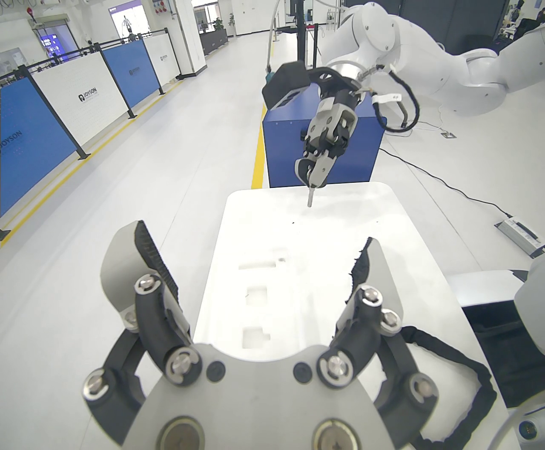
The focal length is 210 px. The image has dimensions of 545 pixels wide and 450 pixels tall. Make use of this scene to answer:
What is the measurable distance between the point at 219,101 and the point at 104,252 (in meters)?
3.220

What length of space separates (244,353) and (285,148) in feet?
2.180

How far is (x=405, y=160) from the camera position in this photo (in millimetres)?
1844

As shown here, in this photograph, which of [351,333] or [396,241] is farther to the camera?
[396,241]

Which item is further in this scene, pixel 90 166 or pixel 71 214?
pixel 90 166

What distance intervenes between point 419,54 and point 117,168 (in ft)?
9.546

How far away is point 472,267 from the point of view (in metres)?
1.095

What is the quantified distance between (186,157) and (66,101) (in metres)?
1.908

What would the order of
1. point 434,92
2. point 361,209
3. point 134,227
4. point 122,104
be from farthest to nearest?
point 122,104 → point 361,209 → point 434,92 → point 134,227

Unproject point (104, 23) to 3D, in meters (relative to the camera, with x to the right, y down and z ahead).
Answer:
(-3.381, -4.426, 3.874)

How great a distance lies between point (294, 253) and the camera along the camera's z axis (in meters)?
0.578

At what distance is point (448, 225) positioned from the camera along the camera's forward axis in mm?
1310

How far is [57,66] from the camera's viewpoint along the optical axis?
2.275 meters

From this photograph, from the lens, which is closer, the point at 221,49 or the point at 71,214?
the point at 71,214

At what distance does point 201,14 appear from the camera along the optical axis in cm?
540.1

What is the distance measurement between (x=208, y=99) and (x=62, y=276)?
3620 mm

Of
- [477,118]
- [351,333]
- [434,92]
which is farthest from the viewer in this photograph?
[477,118]

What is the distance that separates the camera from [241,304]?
0.466 metres

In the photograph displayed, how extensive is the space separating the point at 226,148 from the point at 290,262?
2159 millimetres

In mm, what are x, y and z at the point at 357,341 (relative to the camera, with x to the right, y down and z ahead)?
(34, 39, 69)

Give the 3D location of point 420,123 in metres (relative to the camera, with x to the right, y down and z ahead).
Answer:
(1.861, -1.223, 2.264)

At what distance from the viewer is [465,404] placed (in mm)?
308

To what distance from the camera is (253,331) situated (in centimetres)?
42.2
